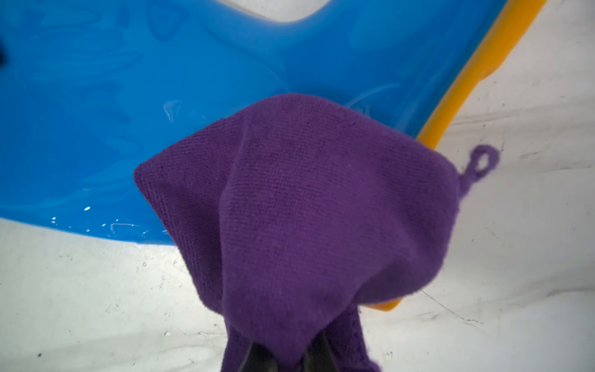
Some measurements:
Between the point at (517, 84) and the point at (398, 324), how far is it in centimeters?

20 cm.

Camera distance of the point at (477, 102) in centimeters?

16 cm.

Q: distance between the point at (107, 243) and the point at (477, 102) in centimeters?

29 cm.

Going by depth from the camera, is the point at (67, 145) the nearer one relative to the point at (510, 110)?

Yep.

Please report the distance between the lens and the point at (398, 324). I need it in centimeters.

16 cm.

